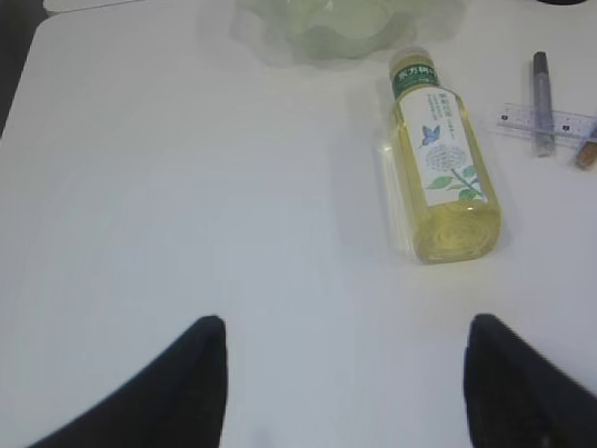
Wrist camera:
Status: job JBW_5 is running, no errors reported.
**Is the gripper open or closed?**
Open

**Compute the lateral displacement of the bottle located at 437,172 from the center of the fingertips. (Unit: inches) Answer in JSON. Use signs: + is right.**
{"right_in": 2.7}

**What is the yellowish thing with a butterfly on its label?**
It is a bottle of yellowish liquid with a green cap.

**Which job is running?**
JBW_5

**How much more must the gripper move forward for its fingers to be level with the bottle located at 437,172 in inches? Answer in JSON.**
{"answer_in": 10.6}

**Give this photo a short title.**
Items on a White Table

